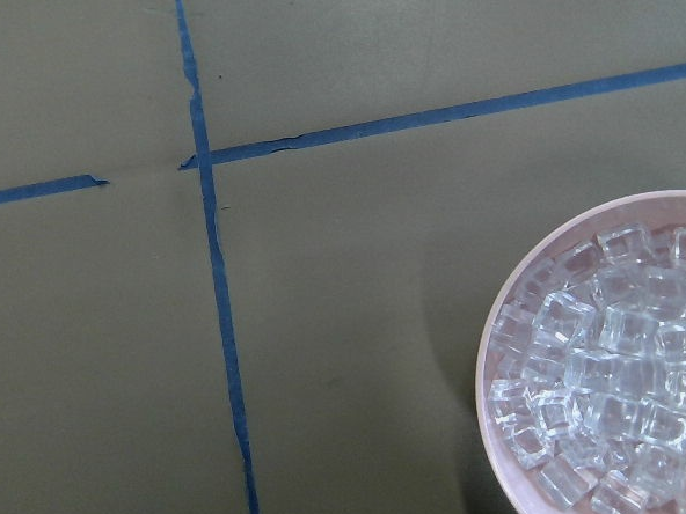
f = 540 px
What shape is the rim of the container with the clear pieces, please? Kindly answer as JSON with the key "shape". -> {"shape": "round"}
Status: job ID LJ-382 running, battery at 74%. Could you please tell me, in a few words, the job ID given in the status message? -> Job ID LJ-382
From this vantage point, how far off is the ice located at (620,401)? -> Roughly 302 millimetres from the viewpoint.
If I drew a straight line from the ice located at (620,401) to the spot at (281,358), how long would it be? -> It's about 214 millimetres.
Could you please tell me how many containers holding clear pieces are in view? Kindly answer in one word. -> One
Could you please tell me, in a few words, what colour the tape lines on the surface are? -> The tape is blue
